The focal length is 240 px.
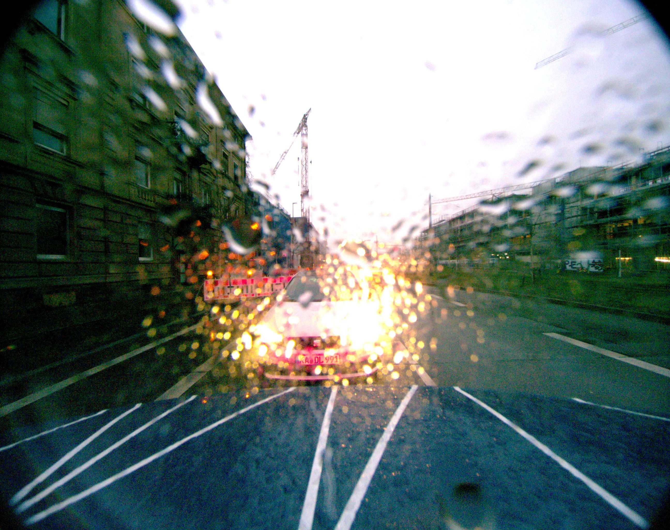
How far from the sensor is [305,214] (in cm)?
3841

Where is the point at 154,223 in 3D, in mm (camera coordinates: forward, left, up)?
(12088, 9320, 2242)

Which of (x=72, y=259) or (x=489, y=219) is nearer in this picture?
(x=72, y=259)

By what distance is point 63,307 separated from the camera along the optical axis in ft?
26.4

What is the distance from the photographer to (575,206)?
1811 inches

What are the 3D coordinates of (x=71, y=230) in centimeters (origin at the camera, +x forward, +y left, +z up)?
(845, 952, 132)

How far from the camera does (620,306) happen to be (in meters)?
7.56

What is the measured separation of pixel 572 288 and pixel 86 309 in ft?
77.1

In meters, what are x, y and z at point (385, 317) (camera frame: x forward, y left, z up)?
(7.13, -1.49, -1.49)

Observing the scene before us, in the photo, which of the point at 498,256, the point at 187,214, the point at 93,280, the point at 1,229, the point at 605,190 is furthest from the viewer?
the point at 498,256

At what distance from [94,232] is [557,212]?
70.2 meters

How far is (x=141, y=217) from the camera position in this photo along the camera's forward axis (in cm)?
1118

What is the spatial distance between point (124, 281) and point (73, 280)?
1.84 meters

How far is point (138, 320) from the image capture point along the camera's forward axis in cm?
755

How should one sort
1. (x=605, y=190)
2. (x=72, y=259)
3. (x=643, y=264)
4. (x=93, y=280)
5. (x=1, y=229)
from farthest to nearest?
(x=605, y=190), (x=643, y=264), (x=93, y=280), (x=72, y=259), (x=1, y=229)

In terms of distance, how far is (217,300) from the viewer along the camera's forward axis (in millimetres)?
10383

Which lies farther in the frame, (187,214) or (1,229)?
(187,214)

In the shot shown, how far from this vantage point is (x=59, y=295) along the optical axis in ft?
26.1

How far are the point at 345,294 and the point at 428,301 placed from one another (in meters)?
5.79

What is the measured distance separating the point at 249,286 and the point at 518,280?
21.6 m

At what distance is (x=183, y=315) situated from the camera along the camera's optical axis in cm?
828

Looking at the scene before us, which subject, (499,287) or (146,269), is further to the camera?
(499,287)

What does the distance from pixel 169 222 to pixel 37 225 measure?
532 cm
